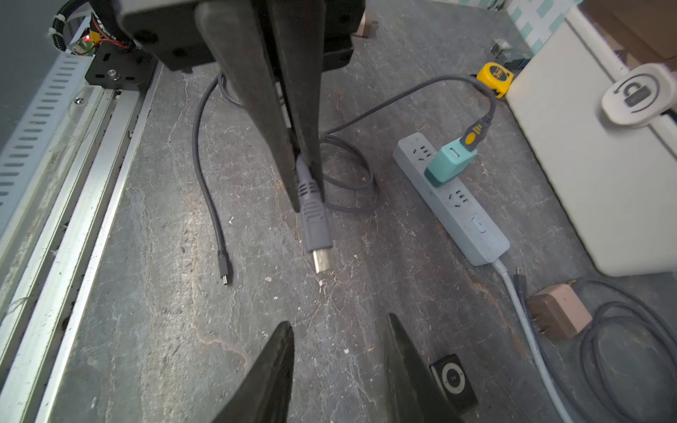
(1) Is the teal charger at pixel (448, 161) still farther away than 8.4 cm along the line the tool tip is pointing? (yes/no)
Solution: yes
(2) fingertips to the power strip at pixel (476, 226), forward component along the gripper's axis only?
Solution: That'd be 17.6 cm.
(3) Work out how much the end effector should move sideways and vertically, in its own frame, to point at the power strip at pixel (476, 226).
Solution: Move the gripper 16.6 cm to the right and 5.7 cm down.
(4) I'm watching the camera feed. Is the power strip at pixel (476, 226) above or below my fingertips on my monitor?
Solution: In the 2D image, the power strip at pixel (476, 226) is above the fingertips.
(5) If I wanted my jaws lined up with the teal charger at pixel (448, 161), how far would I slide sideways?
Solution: That's 12.3 cm to the right.
